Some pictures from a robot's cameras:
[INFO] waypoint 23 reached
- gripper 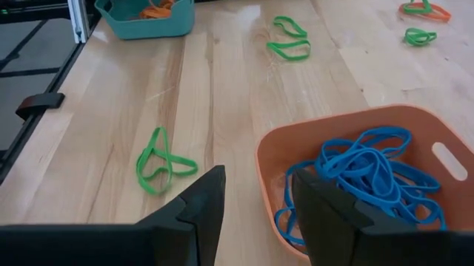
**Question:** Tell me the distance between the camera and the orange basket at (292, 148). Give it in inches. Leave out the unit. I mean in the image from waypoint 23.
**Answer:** 8.6

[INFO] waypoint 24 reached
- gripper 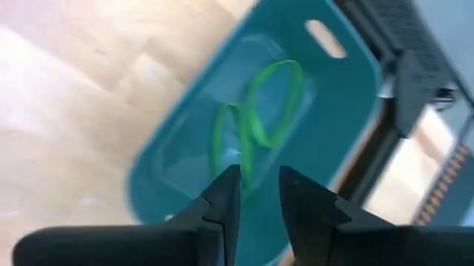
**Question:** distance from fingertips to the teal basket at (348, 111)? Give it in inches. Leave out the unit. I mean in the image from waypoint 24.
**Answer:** 3.8

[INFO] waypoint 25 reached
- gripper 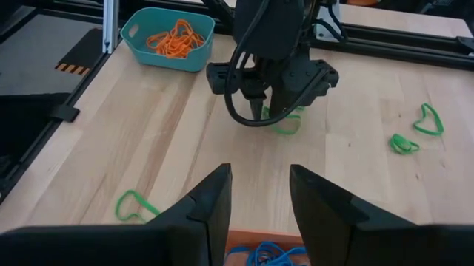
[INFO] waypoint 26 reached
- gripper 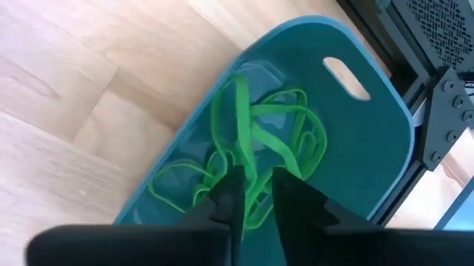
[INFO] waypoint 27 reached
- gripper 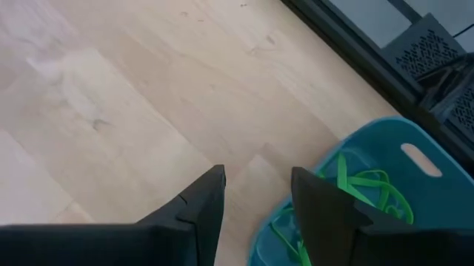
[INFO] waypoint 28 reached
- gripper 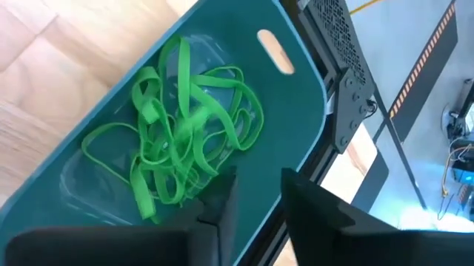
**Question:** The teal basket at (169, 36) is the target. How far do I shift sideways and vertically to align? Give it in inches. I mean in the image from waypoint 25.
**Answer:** left: 5.6; up: 2.7

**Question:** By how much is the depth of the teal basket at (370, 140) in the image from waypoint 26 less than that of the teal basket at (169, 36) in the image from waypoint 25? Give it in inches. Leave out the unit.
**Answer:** 12.6

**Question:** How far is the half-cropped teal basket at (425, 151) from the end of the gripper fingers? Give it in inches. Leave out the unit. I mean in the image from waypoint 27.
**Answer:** 5.3

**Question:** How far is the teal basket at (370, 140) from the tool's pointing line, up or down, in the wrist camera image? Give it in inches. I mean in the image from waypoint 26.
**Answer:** up: 0.2

